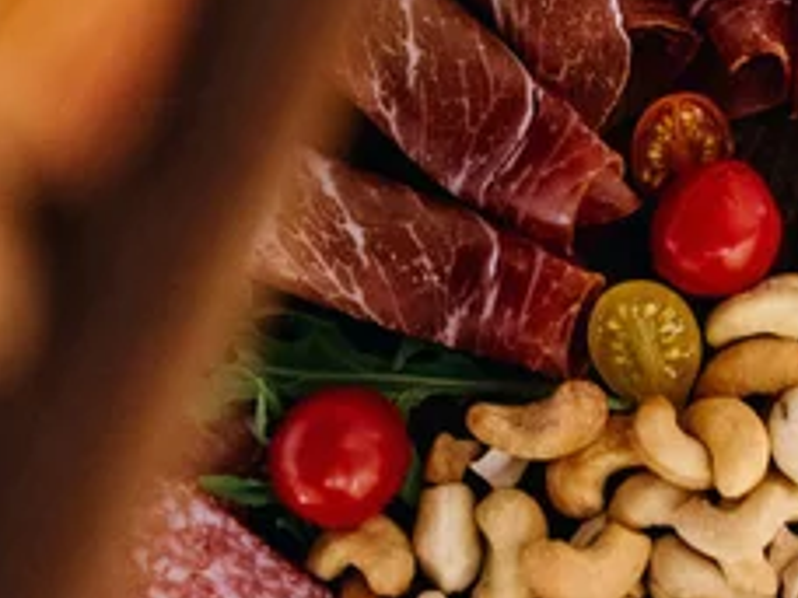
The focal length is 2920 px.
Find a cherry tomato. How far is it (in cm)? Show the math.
Pixel: (337, 456)
Edges: (285, 505), (393, 403)
Span in pixels = sqrt((393 - 285)^2 + (505 - 403)^2) = 149 px
Actual span: about 2.4 cm
Depth = focal length * actual span / span in pixels = 2920 * 2.4 / 149 = 47.0 cm
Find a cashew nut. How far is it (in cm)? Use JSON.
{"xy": [502, 568], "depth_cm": 48.5}
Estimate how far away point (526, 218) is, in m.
0.493
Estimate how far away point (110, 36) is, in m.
0.273
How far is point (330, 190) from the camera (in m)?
0.489
